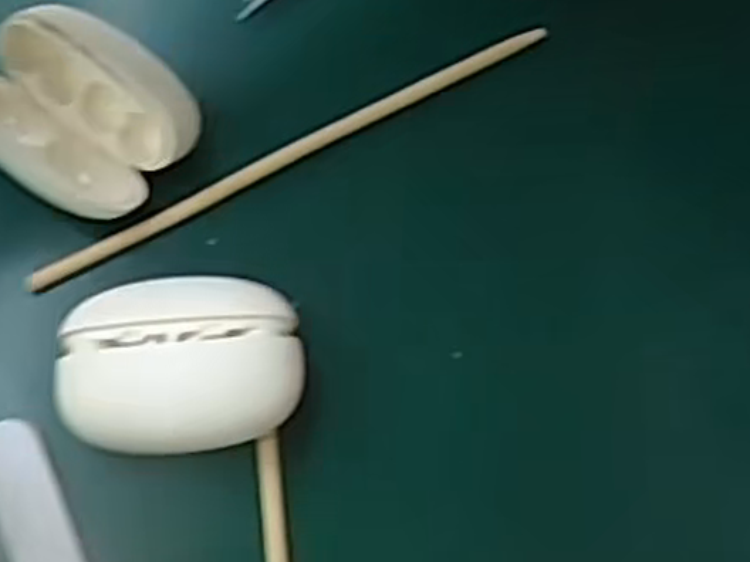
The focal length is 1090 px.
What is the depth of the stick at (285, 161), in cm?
35.3
